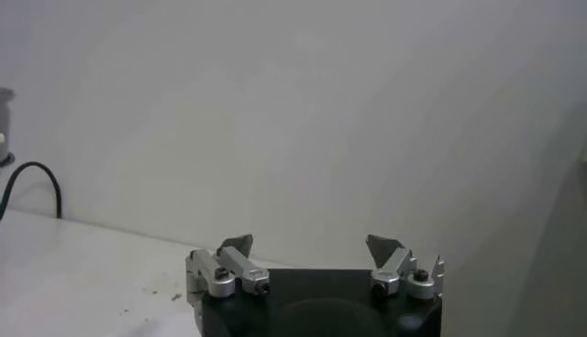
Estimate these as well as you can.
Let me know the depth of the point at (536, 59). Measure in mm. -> Around 441 mm.
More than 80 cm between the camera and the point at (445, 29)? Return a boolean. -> false
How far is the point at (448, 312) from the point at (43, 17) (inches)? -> It's about 33.6 in.
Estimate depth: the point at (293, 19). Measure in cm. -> Around 46.5 cm.
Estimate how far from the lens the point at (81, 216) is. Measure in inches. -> The point at (81, 216) sits about 21.5 in away.
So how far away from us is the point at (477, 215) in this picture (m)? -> Roughly 0.480 m.
